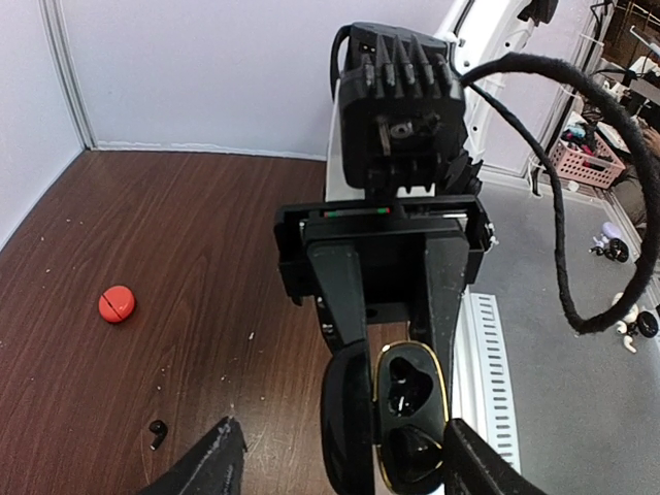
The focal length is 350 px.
Query: How far away from the viewer does the spot at pixel <495, 338> sit, in inches?
Result: 16.0
Query: Is the spot at pixel <305, 132> nearer to the camera than the spot at pixel <243, 188>, or the other way round?
Result: spot at pixel <243, 188>
Query: Say which is nearer to the lens: the spot at pixel <587, 251> or the spot at pixel <491, 464>.
Result: spot at pixel <491, 464>
Query: Depth to the spot at pixel <600, 202>, please. I need it in inches.
Result: 25.4
Query: Let me know the depth of the spot at pixel <318, 474>. I need it in inches.
Result: 11.6
Query: Any idea how far the spot at pixel <491, 464> is from the spot at pixel <495, 338>, in inches?
Result: 15.1
